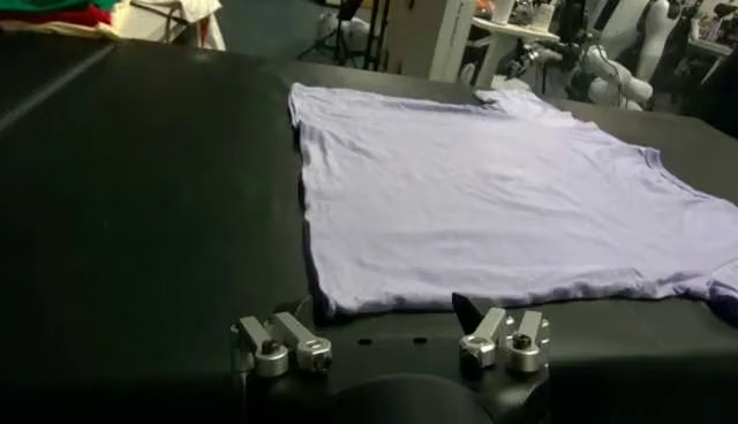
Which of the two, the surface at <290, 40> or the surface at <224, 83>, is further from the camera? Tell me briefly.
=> Looks like the surface at <290, 40>.
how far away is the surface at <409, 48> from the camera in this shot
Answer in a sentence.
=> The depth is 162.9 cm.
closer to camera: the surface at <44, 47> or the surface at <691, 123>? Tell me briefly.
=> Should be the surface at <44, 47>.
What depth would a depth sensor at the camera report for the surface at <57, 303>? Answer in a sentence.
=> The depth is 22.7 cm.
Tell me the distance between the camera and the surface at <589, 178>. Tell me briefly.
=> 49.6 cm, roughly.
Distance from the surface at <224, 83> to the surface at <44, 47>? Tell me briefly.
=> Somewhere around 24.9 cm.
